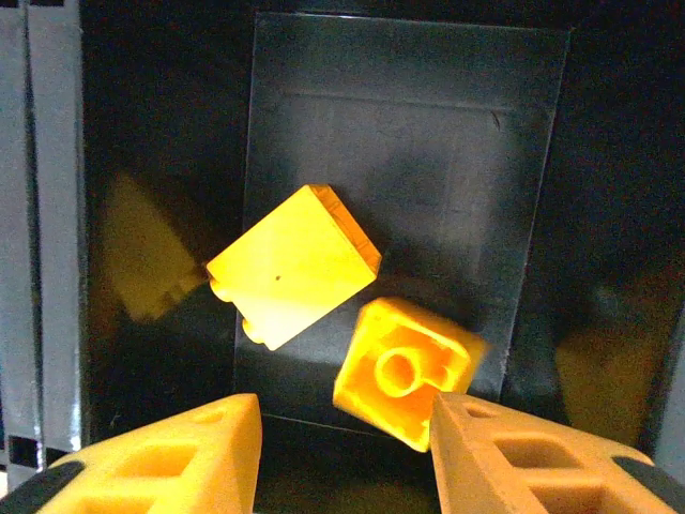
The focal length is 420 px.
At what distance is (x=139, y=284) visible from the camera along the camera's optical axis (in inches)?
3.80

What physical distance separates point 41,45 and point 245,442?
0.080 metres

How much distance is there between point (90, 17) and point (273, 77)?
0.071m

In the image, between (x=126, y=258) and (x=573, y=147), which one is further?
(x=573, y=147)

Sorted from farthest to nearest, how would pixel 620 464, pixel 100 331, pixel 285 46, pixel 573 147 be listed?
pixel 285 46, pixel 573 147, pixel 100 331, pixel 620 464

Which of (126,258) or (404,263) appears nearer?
(126,258)

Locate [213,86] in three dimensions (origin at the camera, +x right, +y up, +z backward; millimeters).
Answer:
(-35, 49, -118)

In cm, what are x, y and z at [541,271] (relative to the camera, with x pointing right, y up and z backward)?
(6.1, -0.4, -12.6)

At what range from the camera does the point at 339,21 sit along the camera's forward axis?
0.438 ft

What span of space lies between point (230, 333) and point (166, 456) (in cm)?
8.2

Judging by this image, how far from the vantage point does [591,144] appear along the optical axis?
106mm

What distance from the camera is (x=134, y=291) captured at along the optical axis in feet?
0.310

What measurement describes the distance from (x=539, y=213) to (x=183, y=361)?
117mm

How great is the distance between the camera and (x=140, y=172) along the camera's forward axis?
0.092 m

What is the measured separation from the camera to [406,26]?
0.431ft

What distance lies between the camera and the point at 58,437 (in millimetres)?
85

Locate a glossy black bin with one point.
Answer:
[407,119]

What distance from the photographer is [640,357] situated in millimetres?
77
